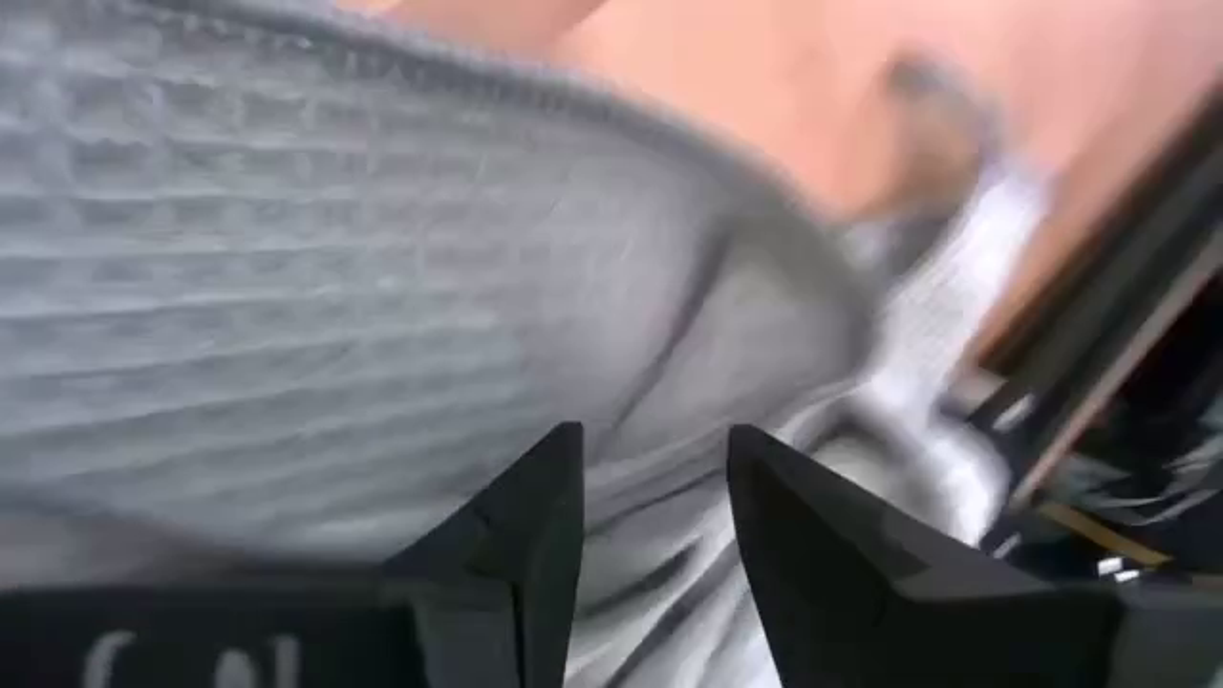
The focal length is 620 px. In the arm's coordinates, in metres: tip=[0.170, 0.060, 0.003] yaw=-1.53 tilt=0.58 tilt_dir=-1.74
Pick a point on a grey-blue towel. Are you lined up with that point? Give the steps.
Grey-blue towel: at (650, 364)
Where the gripper would land: (595, 382)
Error right in the image ≈ 0.015 m
Error up in the image ≈ -0.001 m
Image right, in the arm's axes = (cos(yaw), sin(yaw)) = (cos(-1.53), sin(-1.53)) = (0.041, -0.999)
Image up, in the arm's axes = (-sin(yaw), cos(yaw)) = (0.999, 0.041)
Move = error right × image right + error up × image up = 0.015 × (0.041, -0.999) + (-0.001) × (0.999, 0.041) = (0.000, -0.015) m
Goal = tip + move = (0.170, 0.060) + (0.000, -0.015) = (0.170, 0.045) m
Distance to move = √(0.000² + (-0.015)²) = 0.015 m
Lined up (within 0.02 m)? 0.015 < 0.02, so yes
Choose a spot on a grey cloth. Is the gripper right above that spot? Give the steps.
Grey cloth: at (344, 287)
Where the gripper would land: (595, 382)
Error right in the image ≈ -0.044 m
Error up in the image ≈ 0.032 m
Image right, in the arm's axes = (cos(yaw), sin(yaw)) = (cos(-1.53), sin(-1.53)) = (0.041, -0.999)
Image up, in the arm's axes = (-sin(yaw), cos(yaw)) = (0.999, 0.041)
Move = error right × image right + error up × image up = -0.044 × (0.041, -0.999) + 0.032 × (0.999, 0.041) = (0.030, 0.045) m
Goal = tip + move = (0.170, 0.060) + (0.030, 0.045) = (0.200, 0.105) m
Distance to move = √(0.030² + 0.045²) = 0.054 m
Lined up (within 0.02 m)? 0.054 ≥ 0.02, so no
